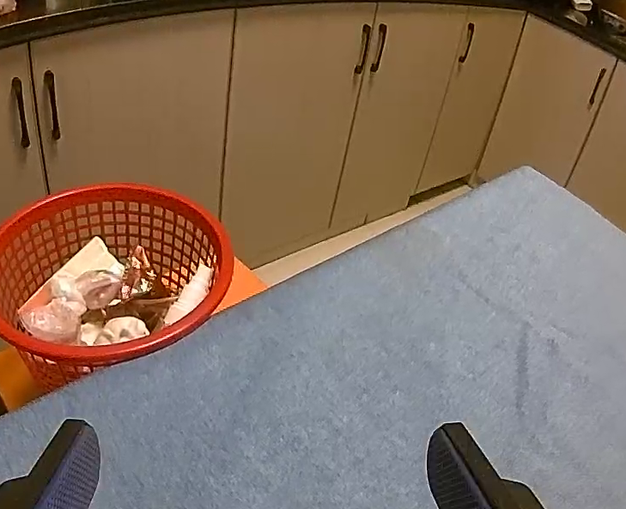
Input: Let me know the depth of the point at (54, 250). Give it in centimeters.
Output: Approximately 45.1 centimeters.
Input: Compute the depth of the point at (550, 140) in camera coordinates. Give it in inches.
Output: Looks like 66.9 inches.
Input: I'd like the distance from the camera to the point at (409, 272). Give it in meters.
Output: Looks like 0.443 meters.
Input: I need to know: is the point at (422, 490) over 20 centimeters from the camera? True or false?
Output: True
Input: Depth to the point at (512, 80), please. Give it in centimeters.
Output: 173.0 centimeters or so.
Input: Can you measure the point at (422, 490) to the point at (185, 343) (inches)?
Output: Approximately 7.2 inches.
